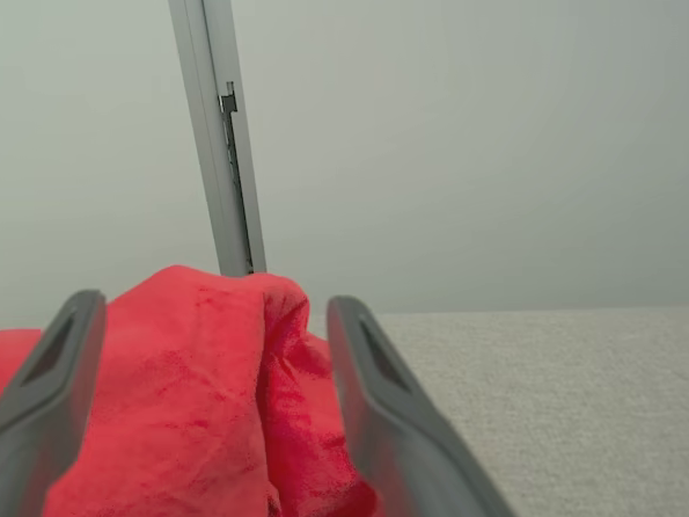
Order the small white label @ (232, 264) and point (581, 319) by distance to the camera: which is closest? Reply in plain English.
I can't answer that: there isn't a small white label in the photo.
Give the depth of point (549, 116) relative to the camera. [mm] Reply in plain English.
It's about 639 mm away.
In this picture, how far from the camera is point (192, 43)? [mm] Reply in plain English.
The camera is 625 mm from point (192, 43).
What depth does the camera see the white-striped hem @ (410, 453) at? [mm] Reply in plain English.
The camera can't see the white-striped hem from here.
